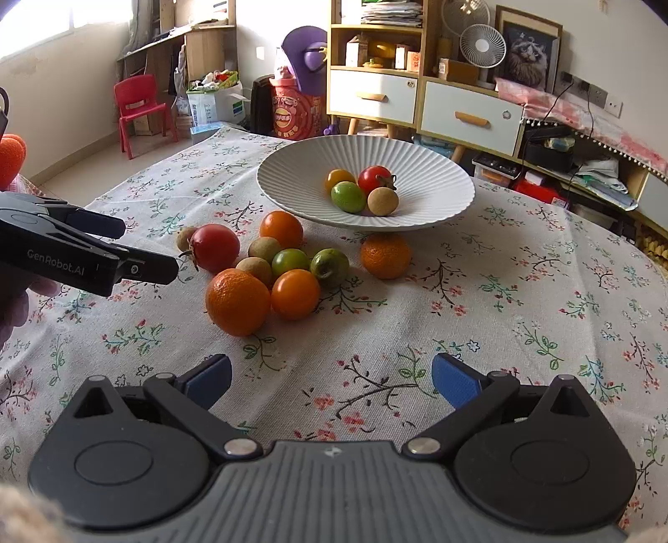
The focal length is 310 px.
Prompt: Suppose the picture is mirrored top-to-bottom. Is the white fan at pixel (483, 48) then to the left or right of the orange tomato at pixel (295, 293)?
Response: Right

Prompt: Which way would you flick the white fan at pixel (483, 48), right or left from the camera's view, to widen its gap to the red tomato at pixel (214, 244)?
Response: Right

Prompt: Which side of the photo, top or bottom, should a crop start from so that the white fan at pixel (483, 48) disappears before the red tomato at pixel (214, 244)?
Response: Top

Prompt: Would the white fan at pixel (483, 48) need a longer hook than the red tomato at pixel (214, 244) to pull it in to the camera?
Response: Yes

